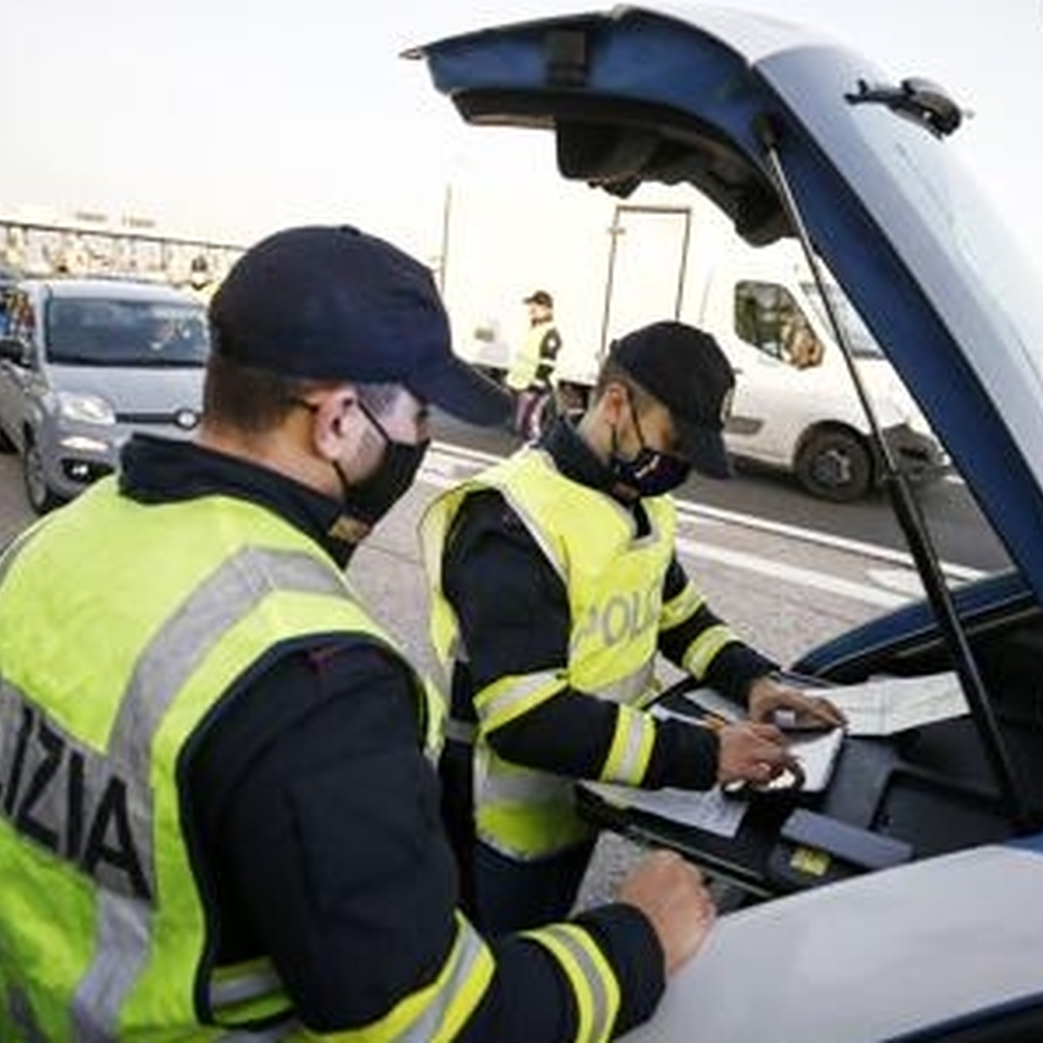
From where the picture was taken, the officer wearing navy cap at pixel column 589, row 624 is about 1.79 metres away.
